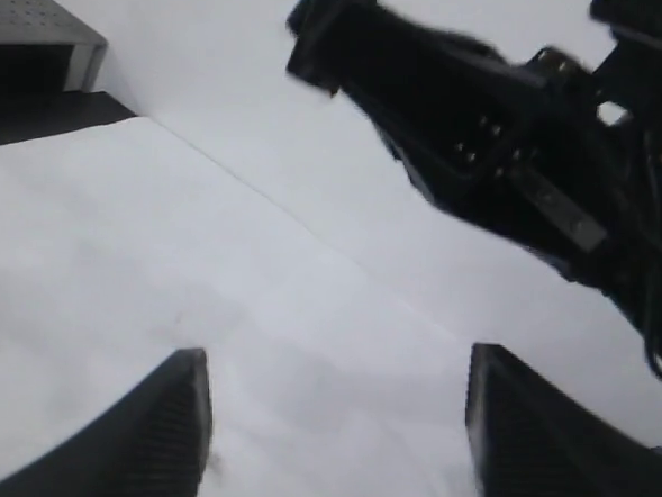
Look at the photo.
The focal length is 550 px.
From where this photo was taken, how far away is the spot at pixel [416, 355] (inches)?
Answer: around 25.6 in
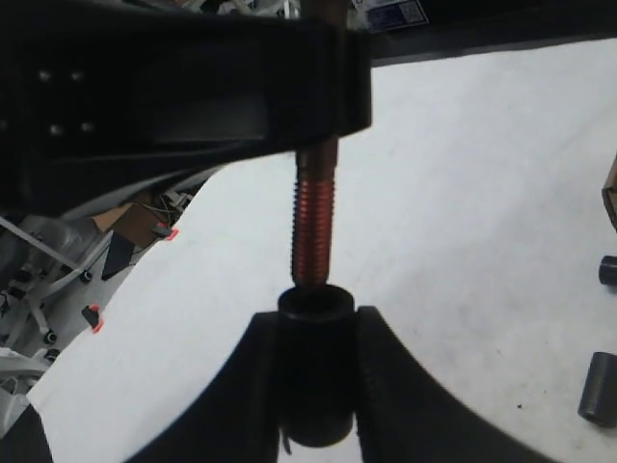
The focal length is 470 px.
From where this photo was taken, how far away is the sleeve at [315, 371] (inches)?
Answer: around 4.1 in
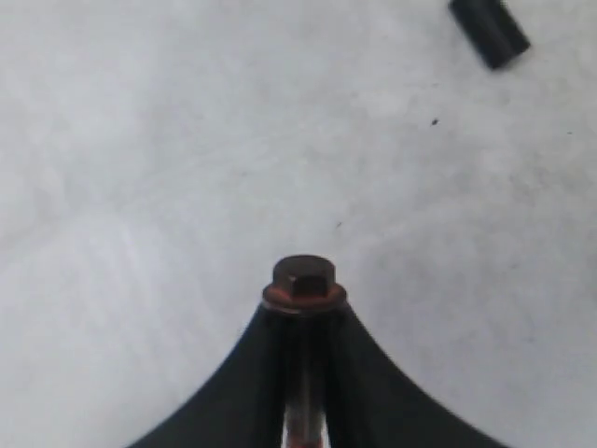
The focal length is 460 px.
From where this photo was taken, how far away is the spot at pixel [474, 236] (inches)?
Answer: around 9.0 in
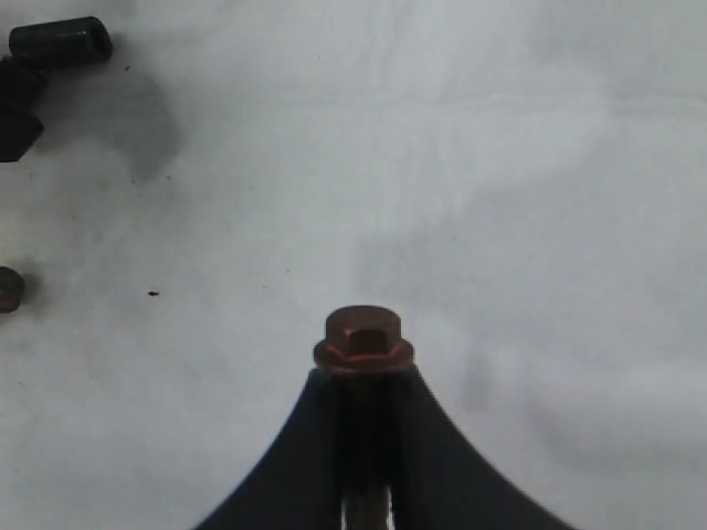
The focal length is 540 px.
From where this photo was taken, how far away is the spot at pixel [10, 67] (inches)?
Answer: around 8.2 in
